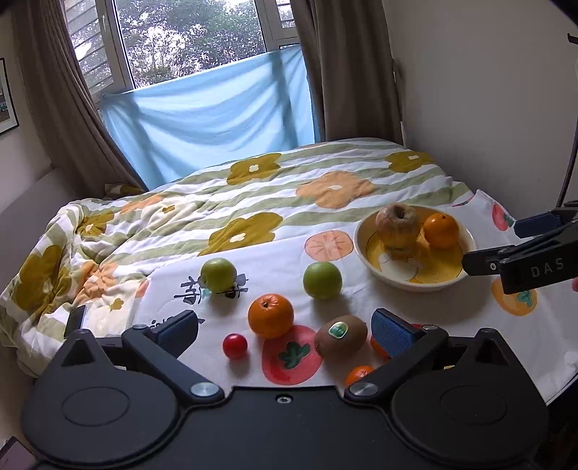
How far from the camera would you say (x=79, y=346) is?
7.3cm

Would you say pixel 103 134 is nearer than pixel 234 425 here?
No

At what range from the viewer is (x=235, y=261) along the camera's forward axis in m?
0.47

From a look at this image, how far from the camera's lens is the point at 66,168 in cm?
126.6

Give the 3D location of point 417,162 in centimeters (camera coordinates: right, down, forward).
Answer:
(56.4, -37.7, 100.6)

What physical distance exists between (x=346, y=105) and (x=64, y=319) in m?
1.70

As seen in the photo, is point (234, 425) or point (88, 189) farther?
point (88, 189)

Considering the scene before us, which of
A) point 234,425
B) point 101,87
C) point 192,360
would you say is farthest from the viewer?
point 101,87

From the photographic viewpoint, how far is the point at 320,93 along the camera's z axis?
1.38 meters

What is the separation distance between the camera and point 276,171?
118.4cm

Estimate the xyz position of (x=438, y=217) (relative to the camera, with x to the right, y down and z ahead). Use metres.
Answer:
(0.239, -0.051, 0.369)

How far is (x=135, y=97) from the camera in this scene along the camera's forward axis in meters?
1.28

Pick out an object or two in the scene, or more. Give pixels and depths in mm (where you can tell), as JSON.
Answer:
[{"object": "small red fruit", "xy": [235, 345], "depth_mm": 307}, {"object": "green sticker", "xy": [337, 329], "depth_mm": 282}, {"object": "small mandarin", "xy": [358, 374]}]

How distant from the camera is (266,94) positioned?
1442 mm

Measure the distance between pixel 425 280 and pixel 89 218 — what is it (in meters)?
1.49

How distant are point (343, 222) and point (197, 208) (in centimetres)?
62.5

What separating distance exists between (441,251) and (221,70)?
154.6 centimetres

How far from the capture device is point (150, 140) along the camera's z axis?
57.80 inches
